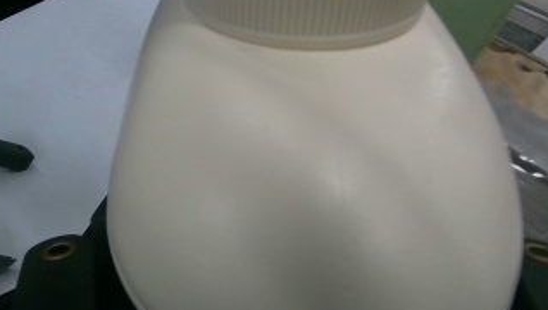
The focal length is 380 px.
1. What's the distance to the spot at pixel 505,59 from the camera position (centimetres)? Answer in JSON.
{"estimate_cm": 28.1}
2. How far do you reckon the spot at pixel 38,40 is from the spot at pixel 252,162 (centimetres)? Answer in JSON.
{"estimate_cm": 39.7}
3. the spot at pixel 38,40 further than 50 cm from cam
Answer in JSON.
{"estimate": false}
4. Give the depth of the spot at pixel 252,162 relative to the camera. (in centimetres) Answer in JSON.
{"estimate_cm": 5.9}
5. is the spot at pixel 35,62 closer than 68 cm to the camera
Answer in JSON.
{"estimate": true}
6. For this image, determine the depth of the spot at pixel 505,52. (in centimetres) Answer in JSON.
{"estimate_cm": 27.8}
